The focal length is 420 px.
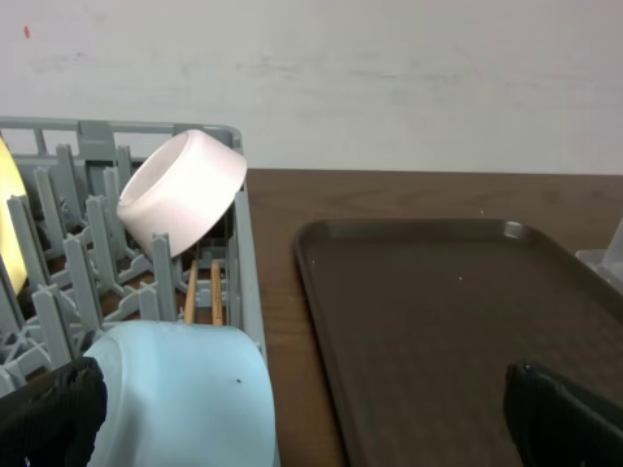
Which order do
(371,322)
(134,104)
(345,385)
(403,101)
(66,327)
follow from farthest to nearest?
(403,101) → (134,104) → (371,322) → (345,385) → (66,327)

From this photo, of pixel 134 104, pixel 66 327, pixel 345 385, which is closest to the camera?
pixel 66 327

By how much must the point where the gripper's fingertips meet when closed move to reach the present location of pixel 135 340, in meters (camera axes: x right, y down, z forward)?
(-0.063, 0.006, 0.060)

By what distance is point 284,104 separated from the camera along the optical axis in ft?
1.871

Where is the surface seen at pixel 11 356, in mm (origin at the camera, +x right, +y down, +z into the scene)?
(-196, 80, 267)

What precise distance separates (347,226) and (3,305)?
321 millimetres

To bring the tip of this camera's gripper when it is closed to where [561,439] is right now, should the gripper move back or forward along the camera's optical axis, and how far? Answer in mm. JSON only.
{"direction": "back", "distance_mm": 19}

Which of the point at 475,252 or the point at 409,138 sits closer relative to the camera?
the point at 475,252

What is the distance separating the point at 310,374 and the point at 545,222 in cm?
40.8

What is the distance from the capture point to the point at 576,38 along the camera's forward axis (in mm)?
591

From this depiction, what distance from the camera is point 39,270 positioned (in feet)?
1.053

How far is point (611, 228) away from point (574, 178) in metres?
0.176

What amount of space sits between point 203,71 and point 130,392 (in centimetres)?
47.6

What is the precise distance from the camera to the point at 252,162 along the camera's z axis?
60.6 centimetres

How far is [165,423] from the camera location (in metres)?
0.136

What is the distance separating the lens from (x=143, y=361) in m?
0.147

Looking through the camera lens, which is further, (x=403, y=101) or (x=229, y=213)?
(x=403, y=101)

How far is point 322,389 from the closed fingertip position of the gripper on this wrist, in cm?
21.2

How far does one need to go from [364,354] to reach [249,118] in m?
0.373

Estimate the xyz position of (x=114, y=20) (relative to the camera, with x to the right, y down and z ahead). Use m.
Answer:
(-0.230, -0.250, 0.485)

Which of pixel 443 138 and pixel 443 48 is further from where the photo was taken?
pixel 443 138

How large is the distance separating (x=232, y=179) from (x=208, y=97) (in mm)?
268

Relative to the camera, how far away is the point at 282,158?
610mm

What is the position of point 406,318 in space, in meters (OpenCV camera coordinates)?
(0.081, 0.073, 0.363)

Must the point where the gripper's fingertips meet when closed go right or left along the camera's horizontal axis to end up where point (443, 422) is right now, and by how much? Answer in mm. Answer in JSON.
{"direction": "right", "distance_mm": 90}

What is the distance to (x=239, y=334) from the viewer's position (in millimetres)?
178

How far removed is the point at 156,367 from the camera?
0.147 meters
